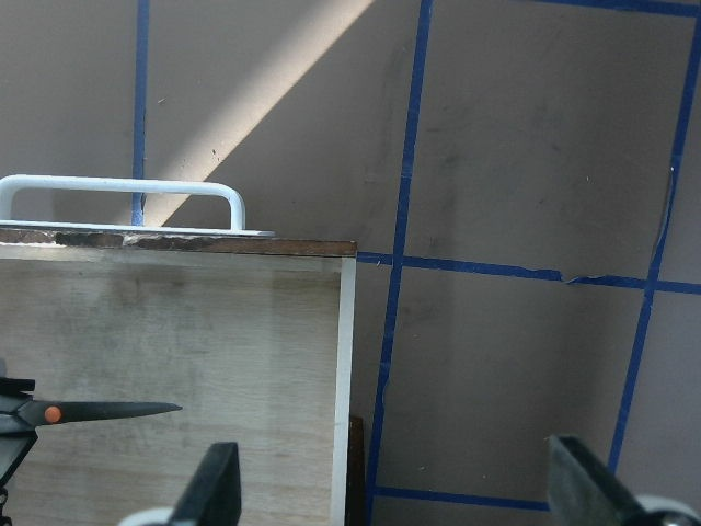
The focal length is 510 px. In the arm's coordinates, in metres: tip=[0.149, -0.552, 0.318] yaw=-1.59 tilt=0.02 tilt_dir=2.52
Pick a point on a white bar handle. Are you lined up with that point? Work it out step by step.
White bar handle: at (20, 181)
Where the gripper would land: (372, 286)
Gap right in the picture ~ -0.228 m
Gap up in the picture ~ 0.096 m
Picture right, in the arm's axes = (cos(yaw), sin(yaw)) = (cos(-1.59), sin(-1.59)) = (-0.019, -1.000)
Picture up, in the arm's axes = (-sin(yaw), cos(yaw)) = (1.000, -0.019)
Move = gap right * picture right + gap up * picture up = -0.228 * (-0.019, -1.000) + 0.096 * (1.000, -0.019) = (0.100, 0.226) m
Goal = tip + move = (0.149, -0.552) + (0.100, 0.226) = (0.249, -0.326) m
Distance to move = sqrt(0.100**2 + 0.226**2) = 0.247 m
Lined up (within 0.02 m)? 0.247 >= 0.02, so no
